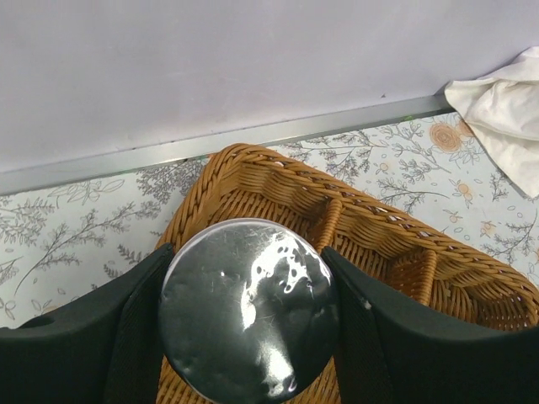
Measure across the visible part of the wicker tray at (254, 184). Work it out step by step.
True span ≈ 26.8 cm
Opposite edges: (189, 191), (515, 271)
Span in pixels = √((515 − 189)² + (271 − 191)²) = 336 px
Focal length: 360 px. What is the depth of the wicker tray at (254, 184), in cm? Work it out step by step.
Distance from the camera = focal length × true span ÷ span in pixels = 360 × 26.8 ÷ 336 = 28.7 cm
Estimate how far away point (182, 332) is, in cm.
10.1
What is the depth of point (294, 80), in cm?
34.1
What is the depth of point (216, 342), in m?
0.100
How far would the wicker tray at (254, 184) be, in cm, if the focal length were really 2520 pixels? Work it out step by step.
Distance from the camera = focal length × true span ÷ span in pixels = 2520 × 26.8 ÷ 336 = 201.0 cm
